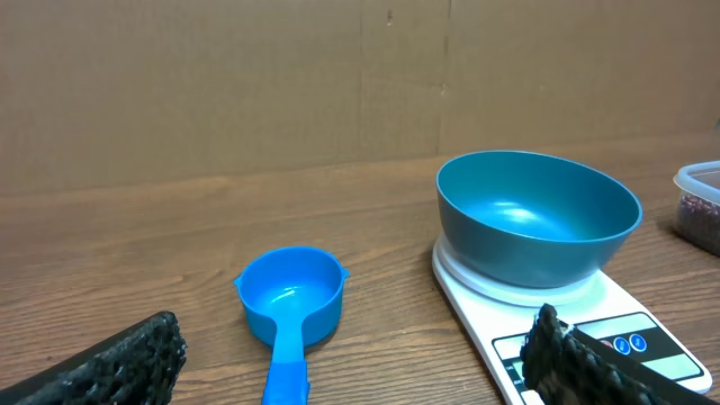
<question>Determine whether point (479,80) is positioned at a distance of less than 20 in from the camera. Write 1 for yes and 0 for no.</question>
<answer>0</answer>
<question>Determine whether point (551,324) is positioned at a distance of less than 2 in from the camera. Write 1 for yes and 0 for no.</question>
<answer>0</answer>
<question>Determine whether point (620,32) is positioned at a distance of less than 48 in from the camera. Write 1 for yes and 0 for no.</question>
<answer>1</answer>
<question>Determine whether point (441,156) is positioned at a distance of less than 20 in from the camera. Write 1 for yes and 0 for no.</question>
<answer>0</answer>
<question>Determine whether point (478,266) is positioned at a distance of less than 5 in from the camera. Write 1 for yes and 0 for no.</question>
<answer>0</answer>
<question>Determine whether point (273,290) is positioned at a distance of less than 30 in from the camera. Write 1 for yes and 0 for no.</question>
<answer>1</answer>
